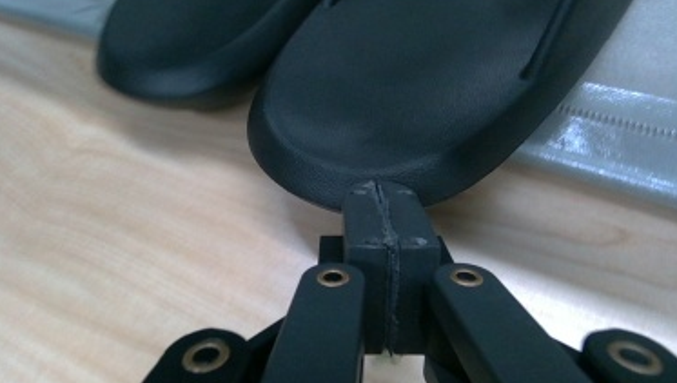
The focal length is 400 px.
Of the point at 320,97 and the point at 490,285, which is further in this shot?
the point at 320,97

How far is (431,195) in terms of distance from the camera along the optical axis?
9.6cm

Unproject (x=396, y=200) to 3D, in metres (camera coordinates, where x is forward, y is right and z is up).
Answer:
(0.090, 0.013, -0.002)

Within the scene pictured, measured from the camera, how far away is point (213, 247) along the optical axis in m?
0.148

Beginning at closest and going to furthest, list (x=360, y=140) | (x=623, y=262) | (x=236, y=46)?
(x=360, y=140) < (x=623, y=262) < (x=236, y=46)

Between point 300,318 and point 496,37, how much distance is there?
0.111 metres

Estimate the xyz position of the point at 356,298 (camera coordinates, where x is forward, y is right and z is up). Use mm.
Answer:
(64, 3, -17)

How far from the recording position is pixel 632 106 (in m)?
0.143

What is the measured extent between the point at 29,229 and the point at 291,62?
13.2 cm

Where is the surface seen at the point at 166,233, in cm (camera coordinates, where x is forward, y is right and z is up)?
(15.5, -6.7, -1.6)

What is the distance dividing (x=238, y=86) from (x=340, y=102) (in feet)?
0.145

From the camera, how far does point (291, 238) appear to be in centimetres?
14.5

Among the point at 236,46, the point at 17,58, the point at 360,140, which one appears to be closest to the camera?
the point at 360,140

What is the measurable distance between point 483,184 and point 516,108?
0.035 metres

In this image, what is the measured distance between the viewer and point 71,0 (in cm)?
23.4

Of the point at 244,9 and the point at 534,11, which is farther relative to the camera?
the point at 244,9

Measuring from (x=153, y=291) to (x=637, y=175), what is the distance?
0.570 ft

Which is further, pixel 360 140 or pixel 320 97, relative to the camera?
pixel 320 97

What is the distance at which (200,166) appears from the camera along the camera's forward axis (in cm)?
16.8

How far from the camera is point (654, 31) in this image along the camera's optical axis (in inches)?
6.24

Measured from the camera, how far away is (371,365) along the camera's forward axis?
11.8cm

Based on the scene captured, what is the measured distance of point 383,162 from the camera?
9.5cm

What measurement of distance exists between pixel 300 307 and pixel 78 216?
5.72 inches
